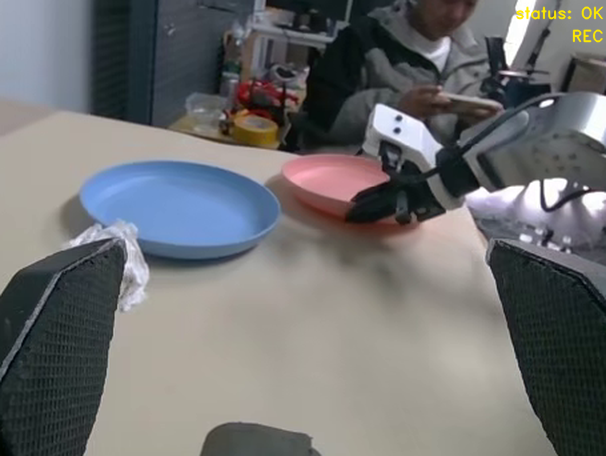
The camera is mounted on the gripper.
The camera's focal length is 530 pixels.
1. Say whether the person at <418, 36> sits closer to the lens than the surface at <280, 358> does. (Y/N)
N
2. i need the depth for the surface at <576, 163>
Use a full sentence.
In camera coordinates, the surface at <576, 163> has a depth of 417 mm.
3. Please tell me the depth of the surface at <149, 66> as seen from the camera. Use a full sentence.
From where the picture was taken, the surface at <149, 66> is about 1108 mm away.
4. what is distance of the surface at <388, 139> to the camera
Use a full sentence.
From the viewpoint of this photo, the surface at <388, 139> is 466 mm away.
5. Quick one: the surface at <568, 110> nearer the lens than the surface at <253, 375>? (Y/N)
N
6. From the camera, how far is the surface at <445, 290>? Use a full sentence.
The depth at the surface at <445, 290> is 486 mm.
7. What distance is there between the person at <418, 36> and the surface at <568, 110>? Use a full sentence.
The 3D distance between the person at <418, 36> and the surface at <568, 110> comes to 932 mm.
